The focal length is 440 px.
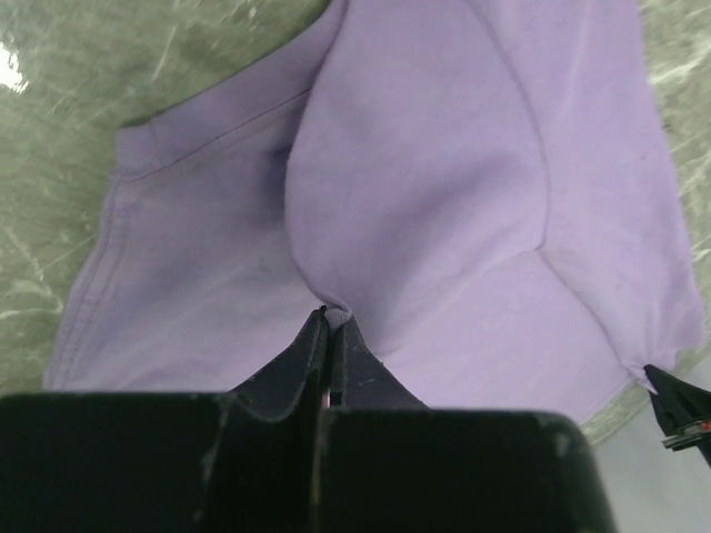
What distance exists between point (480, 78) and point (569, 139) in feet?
0.282

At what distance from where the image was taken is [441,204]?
235 mm

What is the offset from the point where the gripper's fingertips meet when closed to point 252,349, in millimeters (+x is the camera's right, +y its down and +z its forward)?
(-52, 28, 101)

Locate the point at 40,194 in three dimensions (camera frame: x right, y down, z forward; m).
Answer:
(-0.117, -0.028, 0.161)

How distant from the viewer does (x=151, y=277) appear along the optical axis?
0.198 m

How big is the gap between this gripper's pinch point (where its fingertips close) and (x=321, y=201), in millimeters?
71

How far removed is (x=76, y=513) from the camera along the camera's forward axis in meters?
0.029

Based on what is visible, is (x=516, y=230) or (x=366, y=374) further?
(x=516, y=230)

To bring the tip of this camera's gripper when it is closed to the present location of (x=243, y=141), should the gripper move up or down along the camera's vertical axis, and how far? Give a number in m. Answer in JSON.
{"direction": "up", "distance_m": 0.071}

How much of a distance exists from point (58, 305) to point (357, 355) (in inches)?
6.19

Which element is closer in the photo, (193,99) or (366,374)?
(366,374)

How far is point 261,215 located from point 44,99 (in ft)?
0.299

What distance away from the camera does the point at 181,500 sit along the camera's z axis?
0.030 m

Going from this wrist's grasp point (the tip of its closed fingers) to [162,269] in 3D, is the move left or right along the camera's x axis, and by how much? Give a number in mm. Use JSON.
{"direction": "left", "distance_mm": 82}

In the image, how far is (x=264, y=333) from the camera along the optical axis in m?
0.248

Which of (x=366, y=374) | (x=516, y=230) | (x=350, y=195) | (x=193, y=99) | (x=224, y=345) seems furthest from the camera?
(x=516, y=230)

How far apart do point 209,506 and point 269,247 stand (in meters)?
0.187

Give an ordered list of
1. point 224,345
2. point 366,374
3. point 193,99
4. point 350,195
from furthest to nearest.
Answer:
point 224,345 → point 350,195 → point 193,99 → point 366,374

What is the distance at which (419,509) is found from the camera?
0.096 ft

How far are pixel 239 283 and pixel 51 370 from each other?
3.76 inches

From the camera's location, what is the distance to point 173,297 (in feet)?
0.683

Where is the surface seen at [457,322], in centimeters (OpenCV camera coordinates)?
(7.8, 4.0, 32.8)

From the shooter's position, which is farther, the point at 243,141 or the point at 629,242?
the point at 629,242

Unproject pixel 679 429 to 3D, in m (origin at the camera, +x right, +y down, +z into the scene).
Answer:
(0.397, 0.195, 0.524)

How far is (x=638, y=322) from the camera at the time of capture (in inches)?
18.50

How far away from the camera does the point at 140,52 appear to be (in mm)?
149
